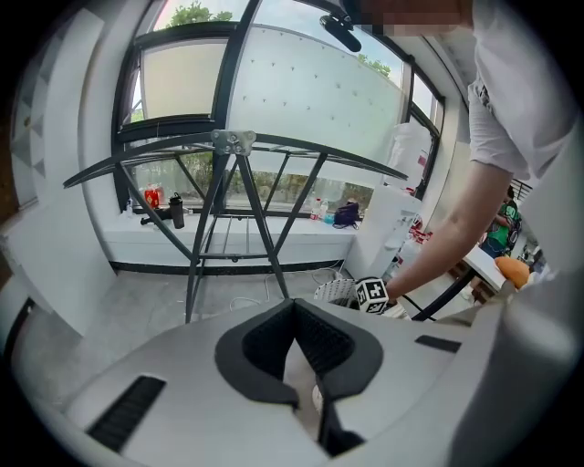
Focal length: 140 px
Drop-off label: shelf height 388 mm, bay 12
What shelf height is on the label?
The shelf height on the label is 388 mm.

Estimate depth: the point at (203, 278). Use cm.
83.4 cm.

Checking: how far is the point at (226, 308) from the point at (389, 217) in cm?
120.2 cm.

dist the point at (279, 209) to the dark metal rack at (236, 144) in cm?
92.0 cm.

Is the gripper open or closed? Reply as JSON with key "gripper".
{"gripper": "closed"}

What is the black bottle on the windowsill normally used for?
Holding drinks

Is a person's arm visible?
Yes, a person's arm is visible on the right.

